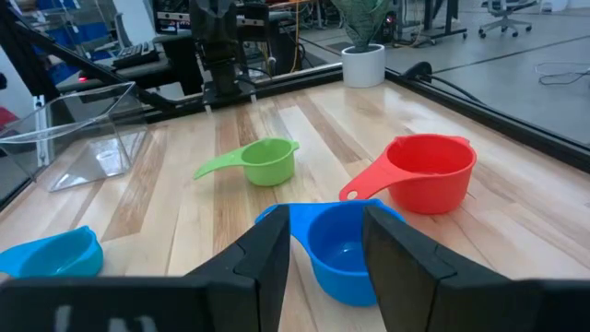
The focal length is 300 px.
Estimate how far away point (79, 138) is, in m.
0.444
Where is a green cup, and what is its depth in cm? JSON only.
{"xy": [271, 151], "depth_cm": 39.3}
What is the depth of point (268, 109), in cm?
61.0
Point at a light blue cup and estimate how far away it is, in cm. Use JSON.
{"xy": [64, 254], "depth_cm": 29.9}
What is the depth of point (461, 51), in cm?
349.5
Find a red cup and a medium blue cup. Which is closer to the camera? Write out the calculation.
Red cup: at (422, 166), depth ≈ 32.2 cm
Medium blue cup: at (326, 222), depth ≈ 25.1 cm
Depths: 25.1 < 32.2
Answer: medium blue cup
